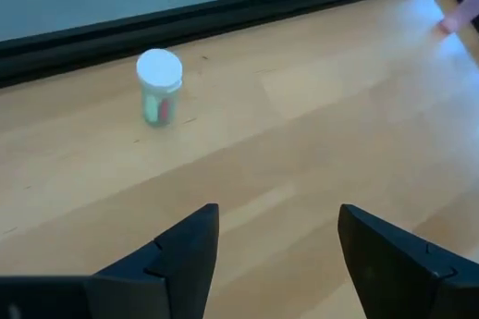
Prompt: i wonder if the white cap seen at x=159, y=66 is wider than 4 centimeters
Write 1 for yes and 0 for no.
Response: 0

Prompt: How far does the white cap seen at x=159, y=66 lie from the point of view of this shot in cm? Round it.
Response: Roughly 18 centimeters.

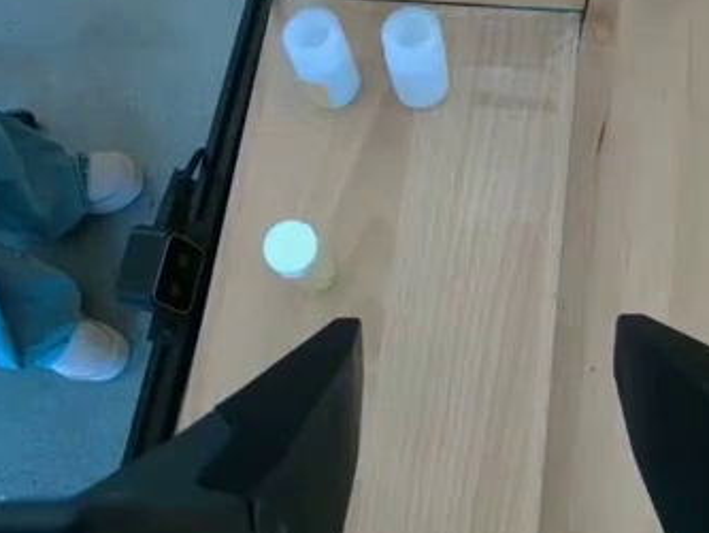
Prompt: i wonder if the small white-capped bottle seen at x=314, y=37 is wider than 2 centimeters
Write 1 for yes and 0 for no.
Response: 1

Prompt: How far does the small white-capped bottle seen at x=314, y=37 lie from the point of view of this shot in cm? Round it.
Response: Roughly 37 centimeters.

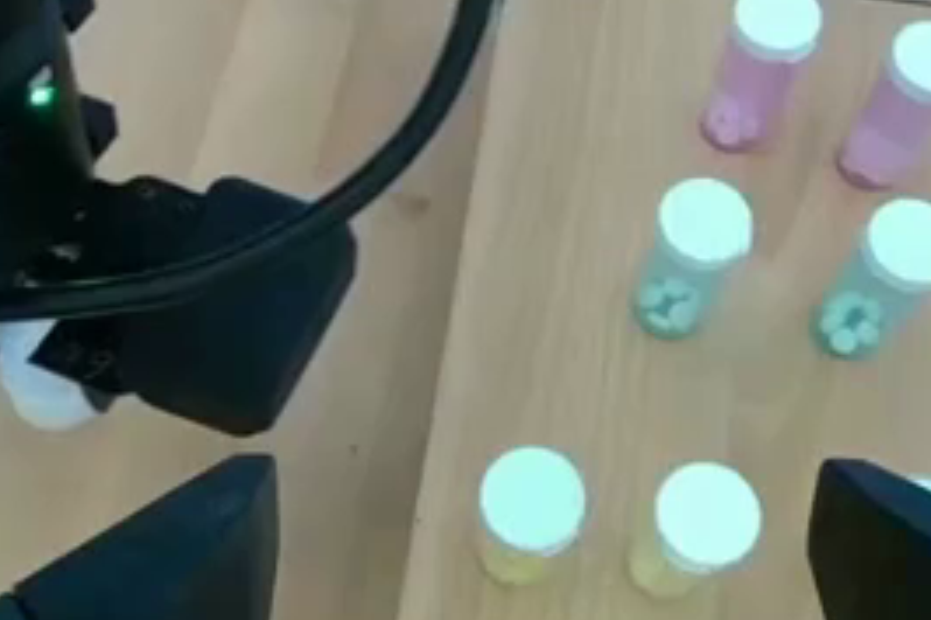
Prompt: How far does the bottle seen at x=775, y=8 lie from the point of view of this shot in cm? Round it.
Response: Roughly 35 centimeters.

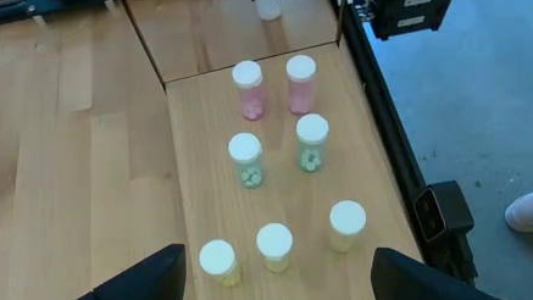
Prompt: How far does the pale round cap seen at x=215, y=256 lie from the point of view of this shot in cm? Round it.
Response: Roughly 29 centimeters.

